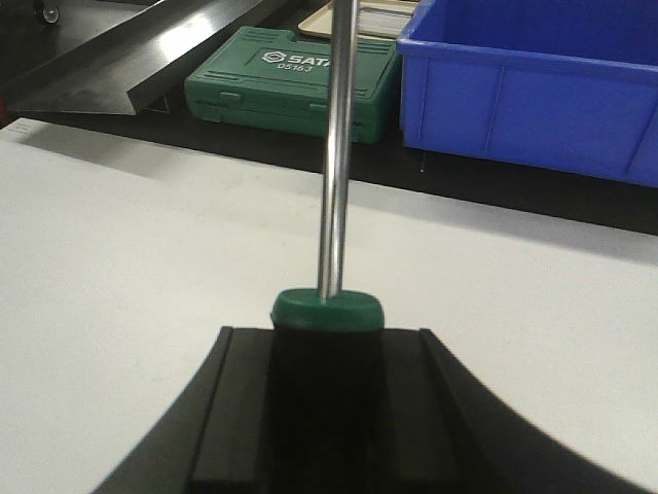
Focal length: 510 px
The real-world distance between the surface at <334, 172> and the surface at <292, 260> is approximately 56.1cm.
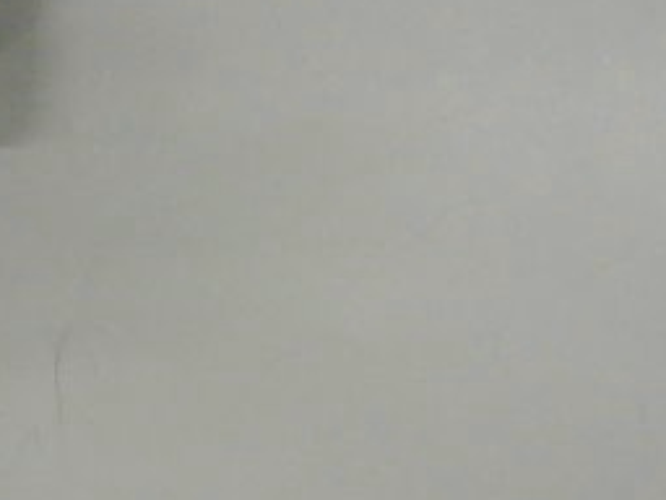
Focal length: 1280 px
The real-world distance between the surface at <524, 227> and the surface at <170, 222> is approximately 7.6cm.
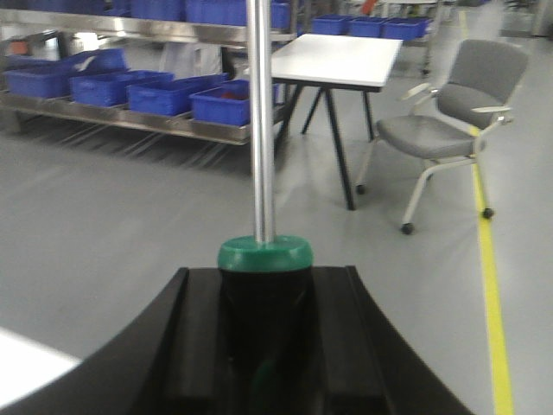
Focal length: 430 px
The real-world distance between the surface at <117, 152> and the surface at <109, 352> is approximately 306.5cm.
